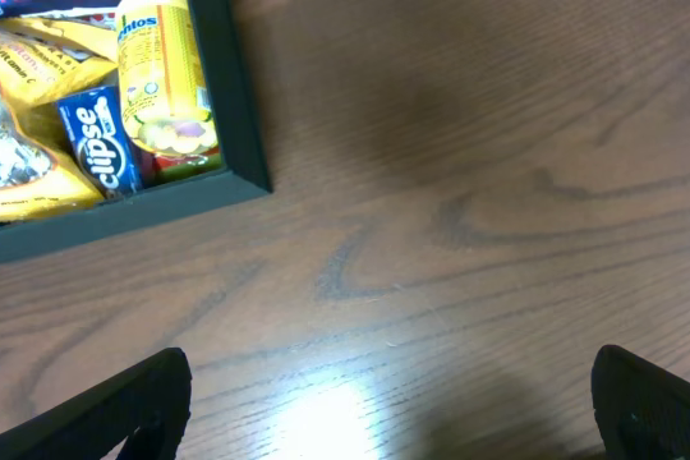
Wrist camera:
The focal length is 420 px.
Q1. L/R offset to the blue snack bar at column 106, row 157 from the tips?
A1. Left: 17.5 cm

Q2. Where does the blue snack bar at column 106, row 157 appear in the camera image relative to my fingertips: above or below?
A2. Above

